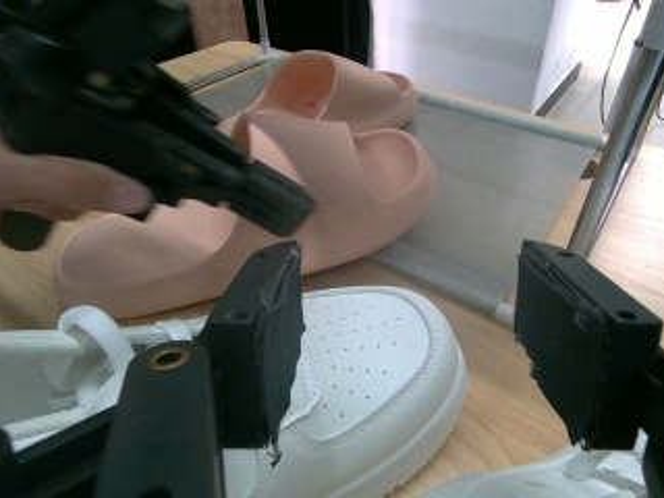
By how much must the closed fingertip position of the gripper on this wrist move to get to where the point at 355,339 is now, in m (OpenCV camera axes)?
(-0.008, 0.032, 0.082)

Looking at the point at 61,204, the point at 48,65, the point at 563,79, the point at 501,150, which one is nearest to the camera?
the point at 48,65

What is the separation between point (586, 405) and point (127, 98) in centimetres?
19.1

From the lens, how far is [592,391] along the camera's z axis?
0.232ft

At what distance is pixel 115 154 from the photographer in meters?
0.18

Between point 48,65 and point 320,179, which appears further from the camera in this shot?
point 320,179

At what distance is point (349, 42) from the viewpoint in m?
1.61

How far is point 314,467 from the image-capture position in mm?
165

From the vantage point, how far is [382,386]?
179mm

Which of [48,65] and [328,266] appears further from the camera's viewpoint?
[328,266]

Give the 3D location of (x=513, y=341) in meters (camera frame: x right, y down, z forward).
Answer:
(0.107, 0.054, 0.256)

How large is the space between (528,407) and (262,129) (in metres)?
0.21

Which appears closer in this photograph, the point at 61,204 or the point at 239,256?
the point at 61,204

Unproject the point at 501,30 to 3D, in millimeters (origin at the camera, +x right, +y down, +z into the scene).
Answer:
(604, -781, 1553)

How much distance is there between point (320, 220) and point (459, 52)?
5.465 feet

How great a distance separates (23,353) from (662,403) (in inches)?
7.11

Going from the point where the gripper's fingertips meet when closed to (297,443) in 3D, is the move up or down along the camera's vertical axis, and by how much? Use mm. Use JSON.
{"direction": "down", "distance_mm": 63}

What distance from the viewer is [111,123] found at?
0.574 ft

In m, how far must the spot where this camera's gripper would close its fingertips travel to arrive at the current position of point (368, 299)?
0.10

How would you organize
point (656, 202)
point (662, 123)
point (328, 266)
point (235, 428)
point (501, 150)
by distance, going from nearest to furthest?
point (235, 428) < point (328, 266) < point (656, 202) < point (501, 150) < point (662, 123)

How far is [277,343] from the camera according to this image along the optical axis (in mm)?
84

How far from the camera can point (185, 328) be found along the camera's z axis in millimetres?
175

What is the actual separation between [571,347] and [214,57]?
67.0cm

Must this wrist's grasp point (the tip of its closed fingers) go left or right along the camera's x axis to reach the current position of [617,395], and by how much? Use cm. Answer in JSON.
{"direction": "right", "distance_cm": 2.8}

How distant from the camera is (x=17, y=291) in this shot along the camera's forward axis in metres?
0.32

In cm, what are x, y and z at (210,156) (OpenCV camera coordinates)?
(-5.4, -4.2, 20.9)

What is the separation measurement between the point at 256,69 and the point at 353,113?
0.27 meters
